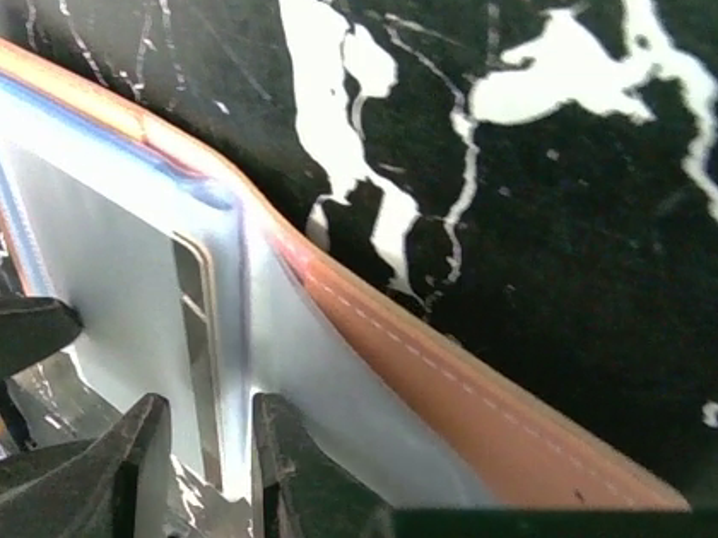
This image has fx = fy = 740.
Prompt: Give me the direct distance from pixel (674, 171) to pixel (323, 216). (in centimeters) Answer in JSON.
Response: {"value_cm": 5.1}

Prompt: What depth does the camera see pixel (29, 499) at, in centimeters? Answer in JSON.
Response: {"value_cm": 8.2}

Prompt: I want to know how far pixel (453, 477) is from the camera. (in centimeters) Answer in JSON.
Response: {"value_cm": 11.6}

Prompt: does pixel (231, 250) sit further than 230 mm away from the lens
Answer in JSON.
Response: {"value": false}

